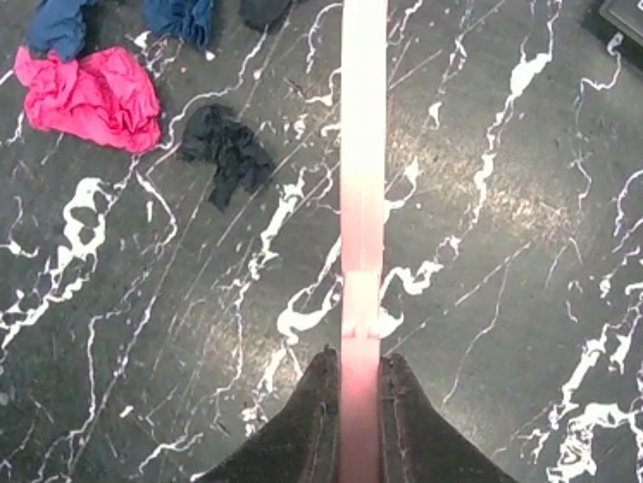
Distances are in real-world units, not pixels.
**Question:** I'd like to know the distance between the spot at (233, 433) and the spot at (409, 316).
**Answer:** 12.1cm

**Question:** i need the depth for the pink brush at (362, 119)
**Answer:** 12.6cm

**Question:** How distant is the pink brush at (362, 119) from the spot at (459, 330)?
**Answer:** 26.7cm

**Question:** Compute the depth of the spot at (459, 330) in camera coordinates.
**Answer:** 37.3cm

